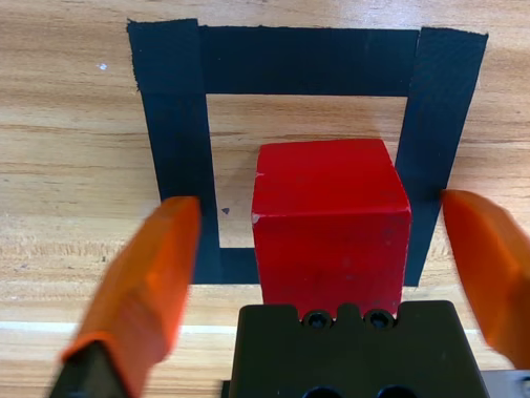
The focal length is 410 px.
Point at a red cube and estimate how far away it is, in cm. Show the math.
Location: (330, 217)
Endpoints: (253, 230), (410, 225)
Size in the image = √((410 − 253)² + (230 − 225)²) = 157 px
Real size ≈ 3.9 cm
Distance from the camera = focal length × real size ÷ size in the image = 410 × 3.9 ÷ 157 = 10.2 cm
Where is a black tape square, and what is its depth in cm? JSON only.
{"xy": [305, 59], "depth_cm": 12.1}
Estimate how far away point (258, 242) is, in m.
0.104
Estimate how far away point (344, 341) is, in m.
0.073
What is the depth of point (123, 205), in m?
0.149
